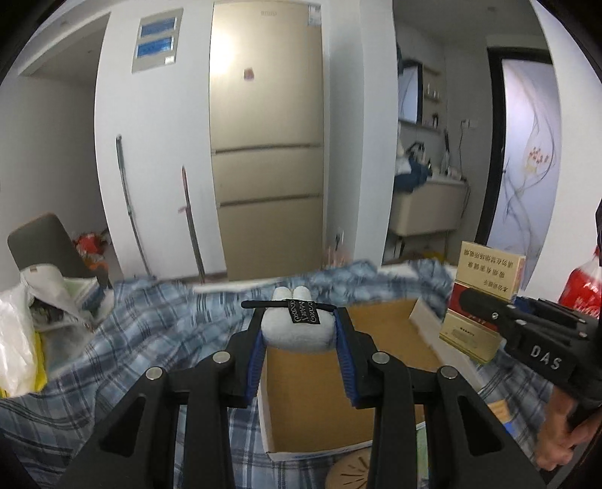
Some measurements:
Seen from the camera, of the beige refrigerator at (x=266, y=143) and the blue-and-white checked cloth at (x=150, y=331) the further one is the beige refrigerator.
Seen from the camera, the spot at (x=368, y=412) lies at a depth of 20.3 cm.
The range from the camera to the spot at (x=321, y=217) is 117.9 cm.
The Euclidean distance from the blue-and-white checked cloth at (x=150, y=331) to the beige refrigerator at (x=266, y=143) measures 90.3 cm.
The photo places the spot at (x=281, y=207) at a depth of 109.5 cm.
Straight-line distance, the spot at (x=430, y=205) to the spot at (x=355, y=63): 106.0 cm.
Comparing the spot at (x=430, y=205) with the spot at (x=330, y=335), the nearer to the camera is the spot at (x=330, y=335).
